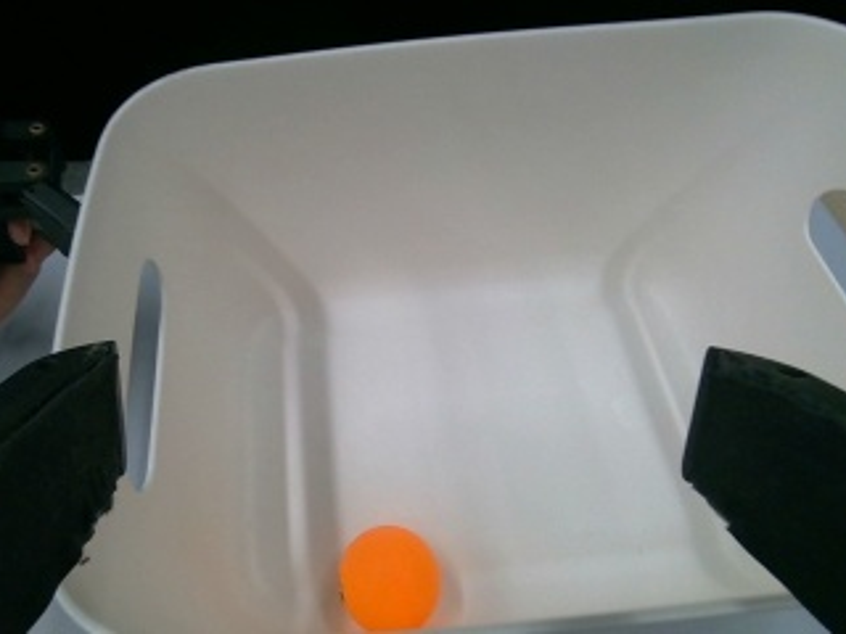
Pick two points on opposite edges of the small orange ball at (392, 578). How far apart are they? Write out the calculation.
Actual size ~ 4.1 cm
Edge pixels: (342, 578), (440, 578)
Apparent size = 440 - 342 = 98 px
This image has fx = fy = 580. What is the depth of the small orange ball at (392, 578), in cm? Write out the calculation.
Distance = focal length * actual size / apparent size = 580 * 4.1 / 98 = 24.3 cm
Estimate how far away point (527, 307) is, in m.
0.317
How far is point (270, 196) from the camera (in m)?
0.250
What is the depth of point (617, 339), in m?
0.304
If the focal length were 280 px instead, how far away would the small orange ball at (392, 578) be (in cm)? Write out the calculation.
Distance = focal length * actual size / apparent size = 280 * 4.1 / 98 = 11.7 cm
